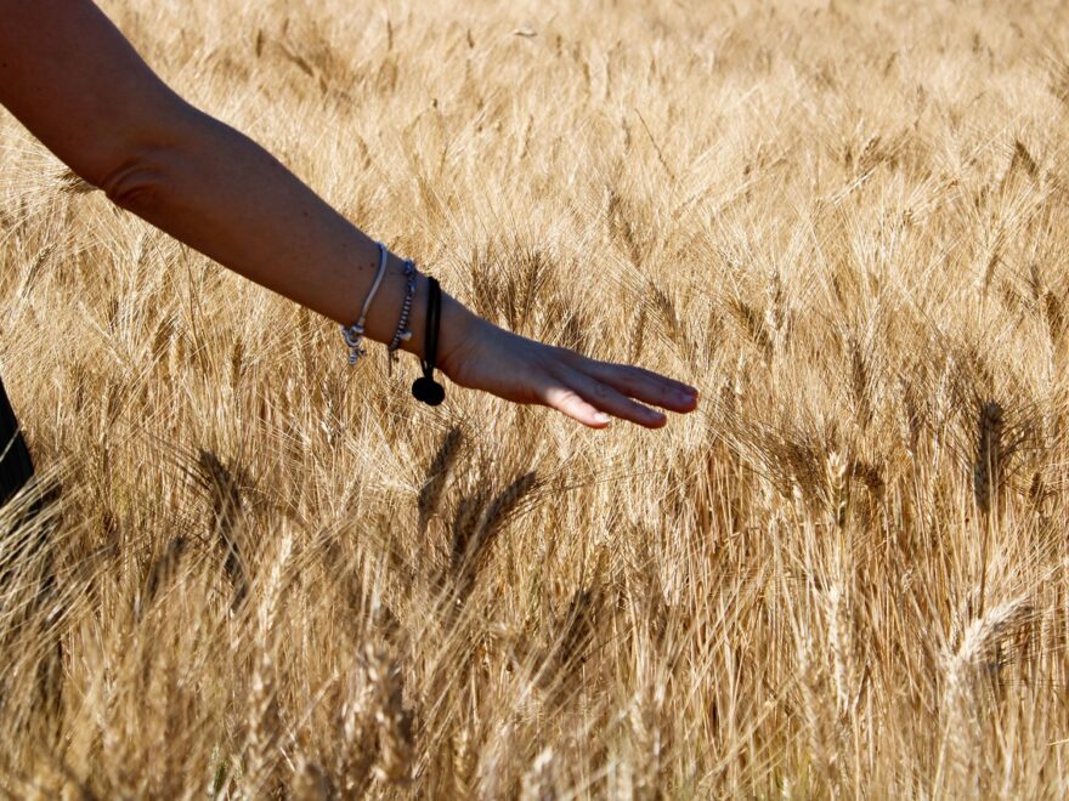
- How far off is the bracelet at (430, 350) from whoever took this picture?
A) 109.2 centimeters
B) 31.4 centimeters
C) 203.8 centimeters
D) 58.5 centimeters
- A)
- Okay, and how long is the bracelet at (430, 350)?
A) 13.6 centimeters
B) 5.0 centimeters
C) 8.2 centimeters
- C)
